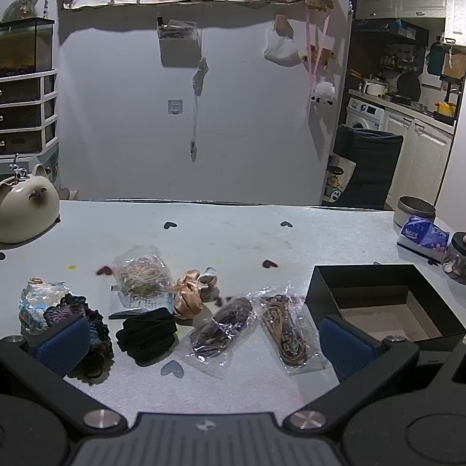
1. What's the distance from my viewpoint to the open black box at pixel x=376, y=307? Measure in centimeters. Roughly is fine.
54cm or so.
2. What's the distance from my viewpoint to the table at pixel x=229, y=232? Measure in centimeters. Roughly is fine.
73cm or so.
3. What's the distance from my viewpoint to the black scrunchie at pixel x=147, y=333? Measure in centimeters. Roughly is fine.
43cm or so.
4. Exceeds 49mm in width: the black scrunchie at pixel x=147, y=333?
yep
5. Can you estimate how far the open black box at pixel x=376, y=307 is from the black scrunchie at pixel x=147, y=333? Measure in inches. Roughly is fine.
Straight line: 15in.
